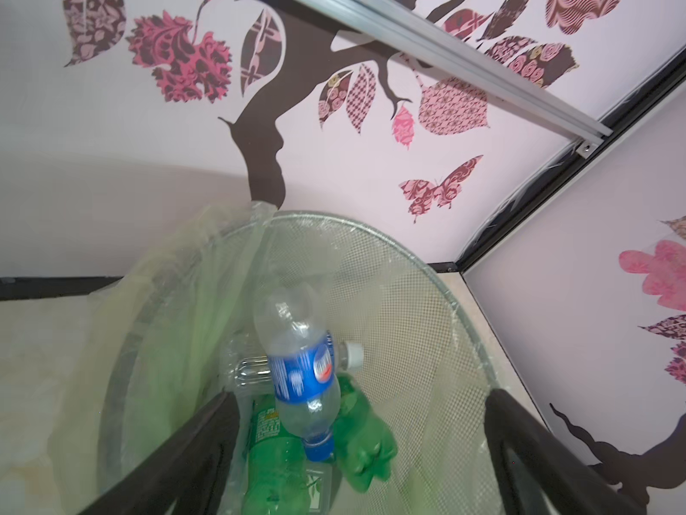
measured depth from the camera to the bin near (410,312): 30.4 centimetres
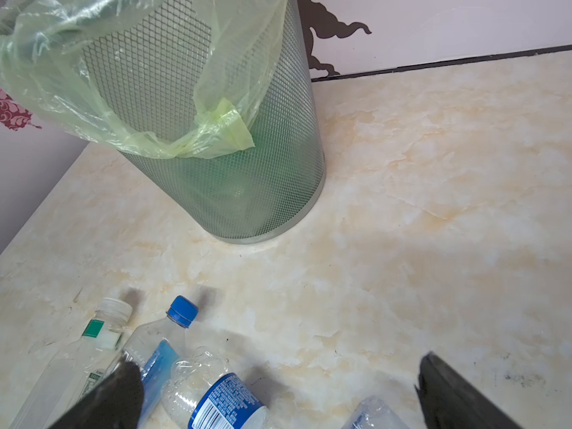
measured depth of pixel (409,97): 44.2 centimetres
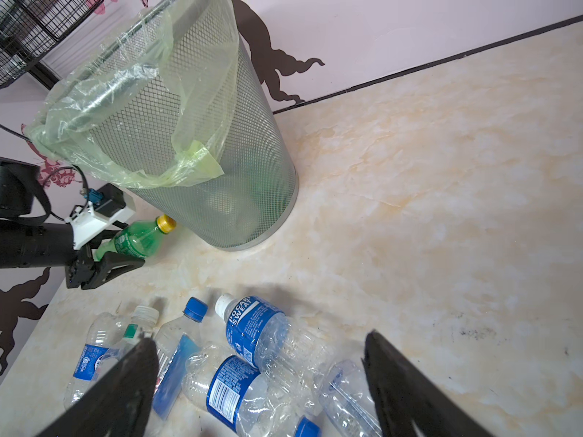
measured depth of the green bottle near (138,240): 37.8 centimetres
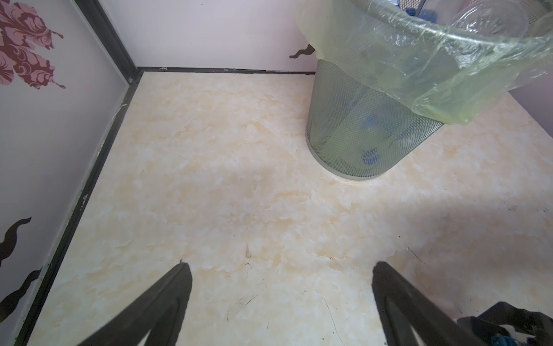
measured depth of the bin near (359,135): 30.5 centimetres
